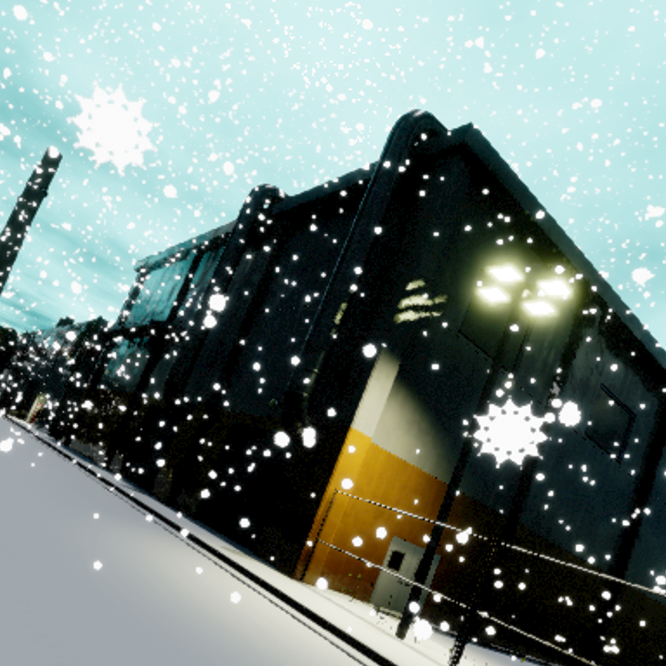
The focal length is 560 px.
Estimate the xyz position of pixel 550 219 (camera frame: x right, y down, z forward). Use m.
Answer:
(7.95, -4.00, 23.00)

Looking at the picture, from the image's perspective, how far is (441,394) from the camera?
2063 centimetres

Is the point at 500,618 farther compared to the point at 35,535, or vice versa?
the point at 500,618

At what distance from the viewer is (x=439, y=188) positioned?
66.3 feet

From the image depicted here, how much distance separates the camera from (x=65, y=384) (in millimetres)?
46085

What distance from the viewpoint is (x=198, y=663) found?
237 inches

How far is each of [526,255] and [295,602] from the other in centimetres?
1699

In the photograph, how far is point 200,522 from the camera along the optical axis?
21.5 metres

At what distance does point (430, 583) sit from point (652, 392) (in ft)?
57.1

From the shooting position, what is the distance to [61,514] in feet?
39.2

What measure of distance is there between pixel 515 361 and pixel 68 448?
29.7 metres

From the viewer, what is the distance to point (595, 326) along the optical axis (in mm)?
26184

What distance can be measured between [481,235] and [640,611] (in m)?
23.5

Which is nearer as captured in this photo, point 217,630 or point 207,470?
point 217,630

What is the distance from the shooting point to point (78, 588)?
692 cm

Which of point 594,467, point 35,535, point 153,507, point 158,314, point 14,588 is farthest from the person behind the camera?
point 158,314

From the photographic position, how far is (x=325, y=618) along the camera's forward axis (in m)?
11.3

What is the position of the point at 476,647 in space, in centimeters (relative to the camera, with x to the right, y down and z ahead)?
(519, 1148, 1950)

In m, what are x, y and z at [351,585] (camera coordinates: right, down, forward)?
(0.61, 8.46, 17.73)

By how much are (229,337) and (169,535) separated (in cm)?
1202

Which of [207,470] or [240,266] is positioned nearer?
[207,470]

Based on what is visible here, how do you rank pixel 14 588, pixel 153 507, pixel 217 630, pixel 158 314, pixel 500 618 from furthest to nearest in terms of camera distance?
pixel 158 314, pixel 500 618, pixel 153 507, pixel 217 630, pixel 14 588

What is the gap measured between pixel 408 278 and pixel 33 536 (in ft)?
45.1
